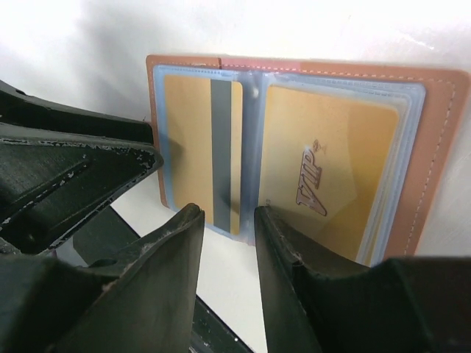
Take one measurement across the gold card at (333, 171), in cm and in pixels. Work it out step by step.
True size: about 5.4 cm
Opposite edges: (262, 150), (378, 185)
Size in pixels = sqrt((378 - 262)^2 + (185 - 150)^2) = 121 px
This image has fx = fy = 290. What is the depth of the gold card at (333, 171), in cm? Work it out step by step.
Depth = focal length * true size / size in pixels = 290 * 5.4 / 121 = 12.9 cm
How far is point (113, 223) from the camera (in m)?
0.28
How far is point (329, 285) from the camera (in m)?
0.04
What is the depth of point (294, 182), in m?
0.14
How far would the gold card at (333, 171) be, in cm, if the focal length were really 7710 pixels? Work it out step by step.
Depth = focal length * true size / size in pixels = 7710 * 5.4 / 121 = 344.1 cm
